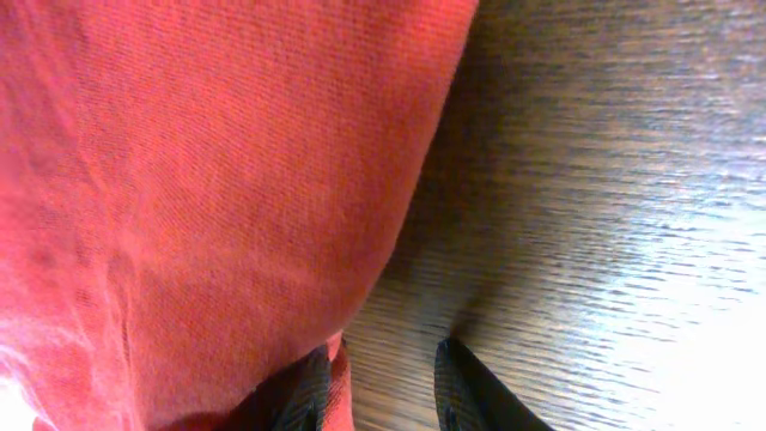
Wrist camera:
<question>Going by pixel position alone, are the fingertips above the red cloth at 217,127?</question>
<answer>no</answer>
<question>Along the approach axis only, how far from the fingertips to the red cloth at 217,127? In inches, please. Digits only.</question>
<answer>0.3</answer>
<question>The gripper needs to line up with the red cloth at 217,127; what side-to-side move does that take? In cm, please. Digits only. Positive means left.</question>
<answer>3.4</answer>
